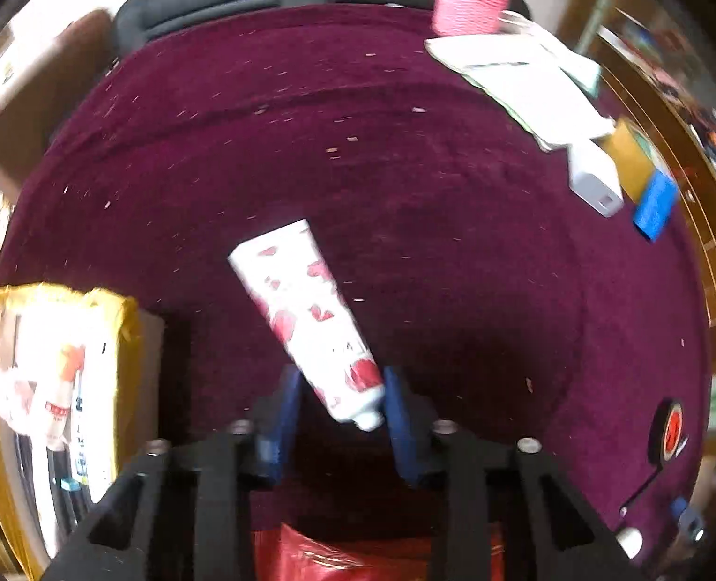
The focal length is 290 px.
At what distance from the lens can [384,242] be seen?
14.4 cm

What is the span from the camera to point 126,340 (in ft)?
0.292

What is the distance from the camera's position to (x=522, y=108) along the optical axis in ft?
0.618

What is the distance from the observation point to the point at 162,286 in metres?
0.129

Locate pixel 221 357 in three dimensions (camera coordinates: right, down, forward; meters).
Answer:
(-0.063, 0.031, 0.120)

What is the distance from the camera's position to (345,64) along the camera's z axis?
0.202 m

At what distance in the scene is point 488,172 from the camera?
0.546ft

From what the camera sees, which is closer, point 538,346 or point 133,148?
point 538,346

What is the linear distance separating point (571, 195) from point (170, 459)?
0.901ft

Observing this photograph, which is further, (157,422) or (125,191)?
(125,191)

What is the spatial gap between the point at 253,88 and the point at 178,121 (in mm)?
68

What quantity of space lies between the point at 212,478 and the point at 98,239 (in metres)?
0.183

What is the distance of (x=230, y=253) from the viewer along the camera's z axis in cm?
13.7

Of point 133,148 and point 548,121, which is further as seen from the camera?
point 548,121

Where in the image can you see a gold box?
(60,365)

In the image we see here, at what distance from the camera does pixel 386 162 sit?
16.1 centimetres

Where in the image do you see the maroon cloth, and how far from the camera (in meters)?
(402, 178), 0.158 meters

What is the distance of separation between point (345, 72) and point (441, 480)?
27.6 cm

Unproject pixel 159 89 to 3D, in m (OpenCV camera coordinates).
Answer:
(-0.206, -0.218, 0.195)
